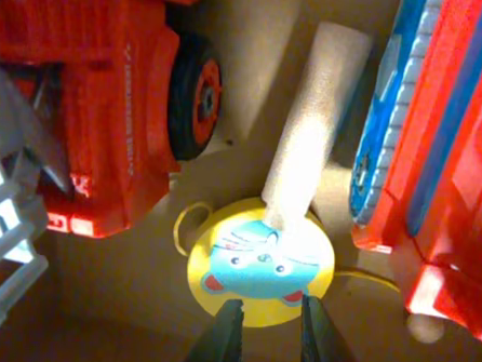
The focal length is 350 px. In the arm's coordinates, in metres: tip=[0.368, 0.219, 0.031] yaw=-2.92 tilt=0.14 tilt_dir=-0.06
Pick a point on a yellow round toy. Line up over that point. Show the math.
Yellow round toy: at (254, 265)
Going straight down, the gripper lands at: (271, 267)
Gap right in the picture ≈ -0.005 m
Gap up in the picture ≈ 0.001 m
Picture right, in the arm's axes = (cos(yaw), sin(yaw)) = (cos(-2.92), sin(-2.92)) = (-0.976, -0.220)
Picture up, in the arm's axes = (-sin(yaw), cos(yaw)) = (0.220, -0.976)
Move = gap right * picture right + gap up * picture up = -0.005 * (-0.976, -0.220) + 0.001 * (0.220, -0.976) = (0.005, 0.000) m
Target = tip + move = (0.368, 0.219) + (0.005, 0.000) = (0.373, 0.219) m
Length of the move = sqrt(0.005^2 + 0.000^2) = 0.005 m
Already lined up (within 0.02 m)? 0.005 < 0.02, so yes
